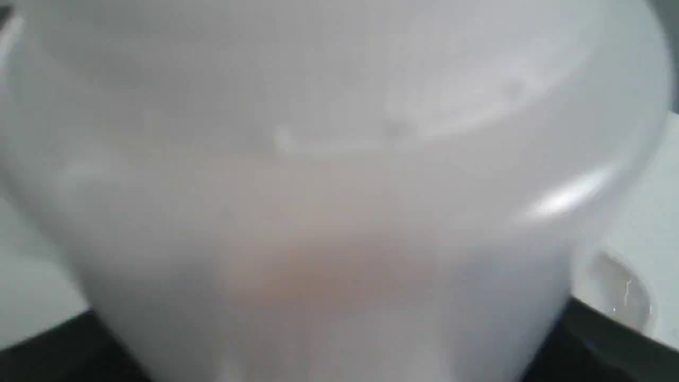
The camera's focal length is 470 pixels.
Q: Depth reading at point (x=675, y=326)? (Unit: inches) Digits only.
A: 10.2
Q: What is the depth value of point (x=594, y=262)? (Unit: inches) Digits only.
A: 11.0
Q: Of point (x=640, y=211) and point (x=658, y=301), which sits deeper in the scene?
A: point (x=640, y=211)
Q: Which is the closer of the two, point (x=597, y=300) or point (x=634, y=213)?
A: point (x=597, y=300)
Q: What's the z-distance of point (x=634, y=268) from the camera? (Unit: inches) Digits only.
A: 11.1
